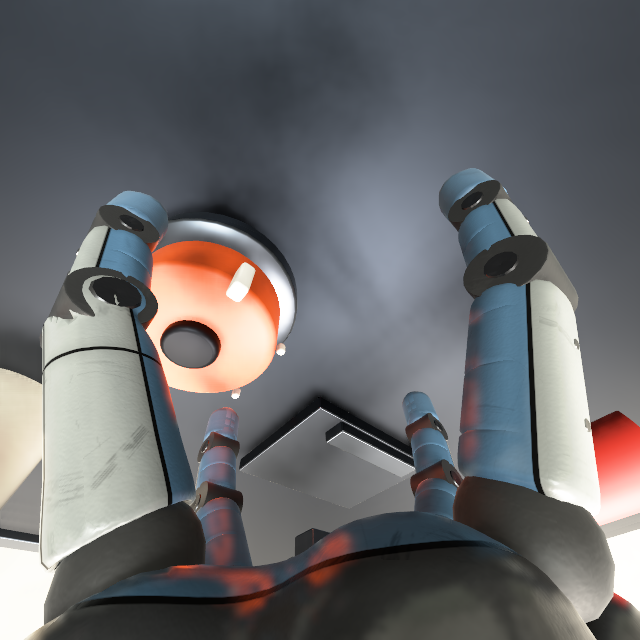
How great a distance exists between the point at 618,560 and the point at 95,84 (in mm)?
3595

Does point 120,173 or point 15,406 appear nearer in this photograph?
point 120,173

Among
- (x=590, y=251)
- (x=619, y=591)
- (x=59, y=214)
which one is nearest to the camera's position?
(x=59, y=214)

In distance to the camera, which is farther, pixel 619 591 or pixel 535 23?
pixel 619 591

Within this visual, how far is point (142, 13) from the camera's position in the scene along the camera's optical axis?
12.2cm

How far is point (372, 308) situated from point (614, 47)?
18.8 centimetres

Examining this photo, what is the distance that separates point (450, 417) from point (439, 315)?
148 mm

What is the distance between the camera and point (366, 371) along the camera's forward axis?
25.8 cm

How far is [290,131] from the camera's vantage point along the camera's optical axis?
0.150 m

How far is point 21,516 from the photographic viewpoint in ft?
1.240

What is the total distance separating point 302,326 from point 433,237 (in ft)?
0.389

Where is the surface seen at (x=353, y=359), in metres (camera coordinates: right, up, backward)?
(0.031, -0.036, -0.248)

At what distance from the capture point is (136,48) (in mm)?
128

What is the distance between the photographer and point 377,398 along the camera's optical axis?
281 mm

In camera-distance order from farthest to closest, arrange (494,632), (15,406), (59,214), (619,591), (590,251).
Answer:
(619,591) → (15,406) → (590,251) → (59,214) → (494,632)

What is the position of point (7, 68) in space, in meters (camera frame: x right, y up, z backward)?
(-0.150, 0.121, -0.130)

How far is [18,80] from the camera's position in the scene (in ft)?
0.433

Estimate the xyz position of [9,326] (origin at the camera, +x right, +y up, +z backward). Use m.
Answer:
(-0.240, -0.005, -0.208)

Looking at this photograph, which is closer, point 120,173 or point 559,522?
point 559,522

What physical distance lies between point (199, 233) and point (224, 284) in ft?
0.145

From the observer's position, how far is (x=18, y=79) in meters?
0.132

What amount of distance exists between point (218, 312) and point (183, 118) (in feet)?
0.345

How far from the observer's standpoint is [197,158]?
154 mm
